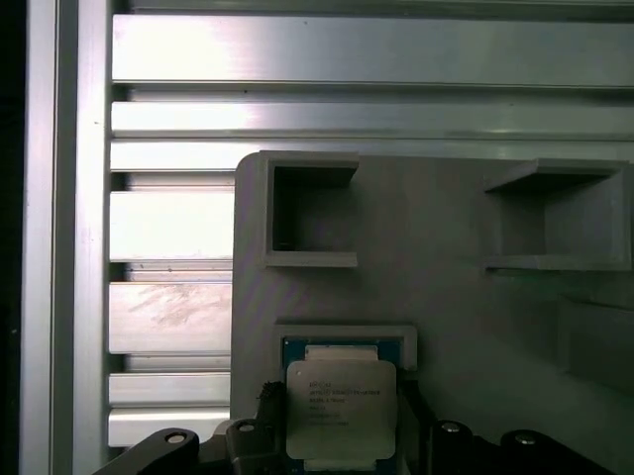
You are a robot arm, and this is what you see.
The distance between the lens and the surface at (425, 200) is 17.0 centimeters.
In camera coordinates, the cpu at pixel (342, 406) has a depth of 14.8 centimeters.
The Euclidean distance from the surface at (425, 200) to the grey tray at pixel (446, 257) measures 2.6 centimeters.
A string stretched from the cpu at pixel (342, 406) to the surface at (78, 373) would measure 11.5 centimeters.
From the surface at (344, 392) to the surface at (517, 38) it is 17.5 centimeters.
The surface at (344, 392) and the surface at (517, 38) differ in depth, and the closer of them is the surface at (344, 392).
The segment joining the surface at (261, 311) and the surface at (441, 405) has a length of 8.7 centimeters.
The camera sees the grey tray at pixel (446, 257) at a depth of 16.9 centimeters.
